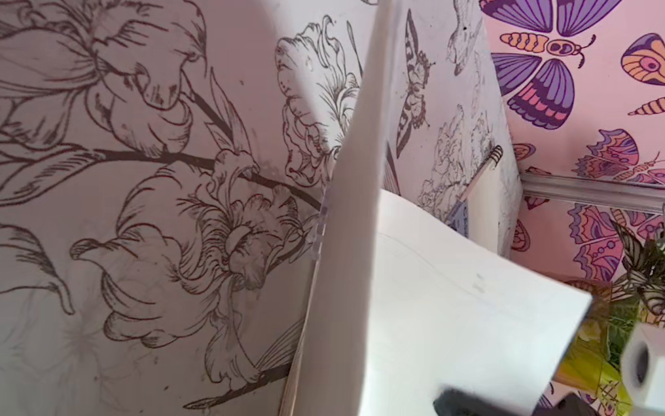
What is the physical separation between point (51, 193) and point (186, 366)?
0.276 ft

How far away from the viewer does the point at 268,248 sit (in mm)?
213

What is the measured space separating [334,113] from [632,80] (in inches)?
18.78

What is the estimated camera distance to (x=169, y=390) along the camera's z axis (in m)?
0.174

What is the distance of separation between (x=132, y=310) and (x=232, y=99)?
0.083 m

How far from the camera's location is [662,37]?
453 mm

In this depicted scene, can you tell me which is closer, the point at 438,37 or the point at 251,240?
the point at 251,240

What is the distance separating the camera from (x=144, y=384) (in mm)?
165

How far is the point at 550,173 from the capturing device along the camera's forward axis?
817 mm

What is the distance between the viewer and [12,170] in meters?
0.120

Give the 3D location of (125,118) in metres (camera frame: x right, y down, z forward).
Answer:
(-0.066, -0.027, 0.144)

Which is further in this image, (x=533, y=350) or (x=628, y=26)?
(x=628, y=26)

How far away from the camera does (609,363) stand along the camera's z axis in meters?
0.596

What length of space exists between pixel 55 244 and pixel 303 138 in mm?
121

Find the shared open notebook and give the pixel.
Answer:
[423,308]

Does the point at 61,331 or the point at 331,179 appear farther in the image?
the point at 331,179

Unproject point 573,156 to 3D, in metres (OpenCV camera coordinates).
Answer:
(0.415, -0.083, 0.739)

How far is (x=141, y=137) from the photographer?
0.490 ft
